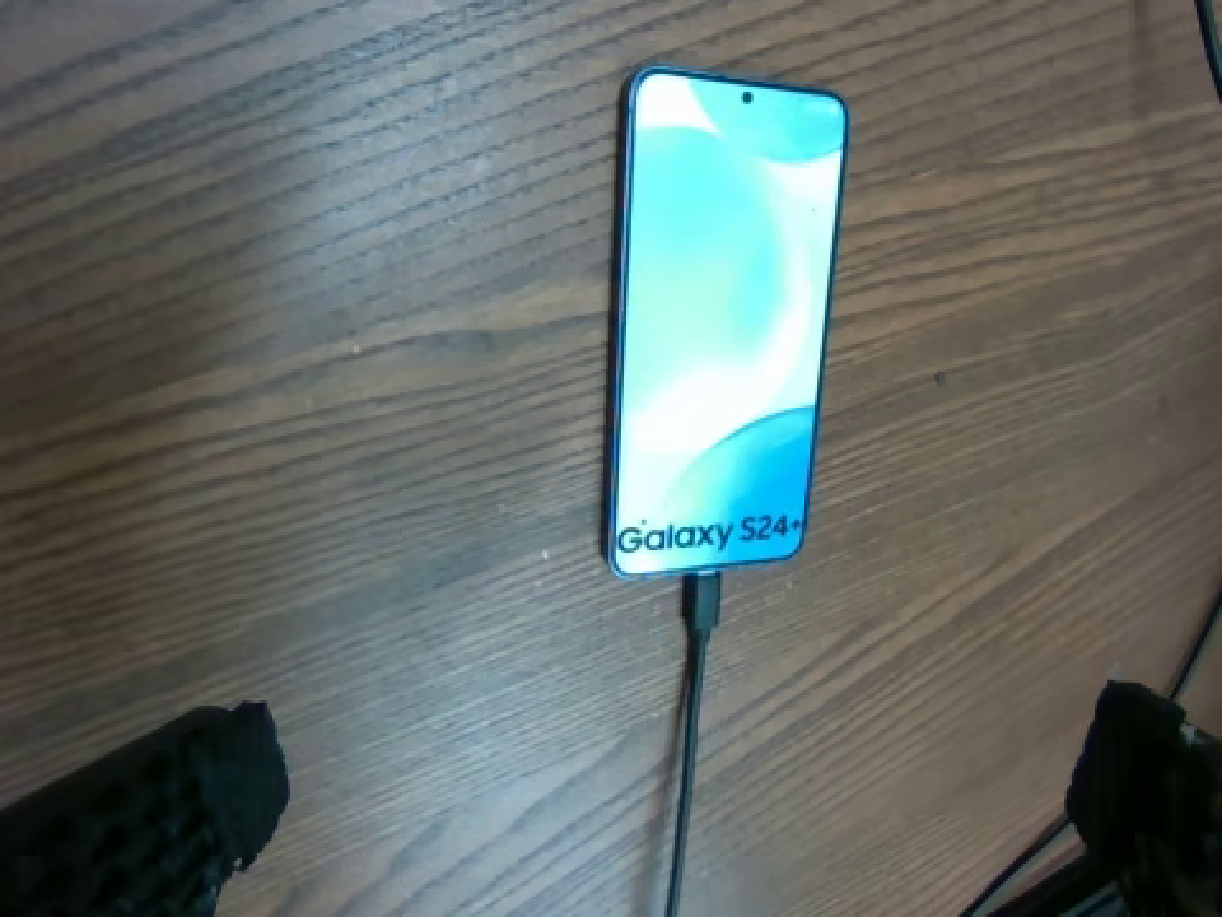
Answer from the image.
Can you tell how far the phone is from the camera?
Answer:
0.249 meters
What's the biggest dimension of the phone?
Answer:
0.156 meters
